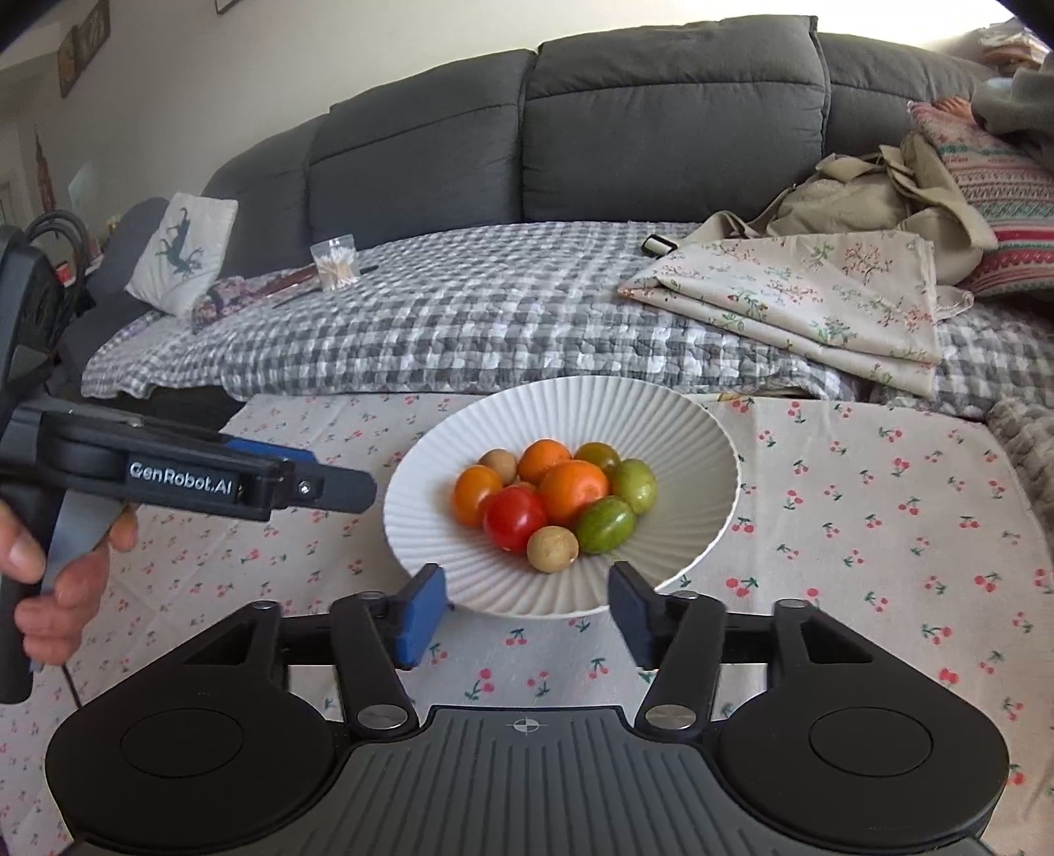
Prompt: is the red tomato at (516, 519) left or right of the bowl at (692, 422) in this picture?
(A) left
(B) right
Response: A

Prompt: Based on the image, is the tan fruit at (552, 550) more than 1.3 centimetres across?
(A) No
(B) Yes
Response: B

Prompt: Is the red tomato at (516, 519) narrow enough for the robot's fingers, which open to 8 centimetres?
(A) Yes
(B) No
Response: A

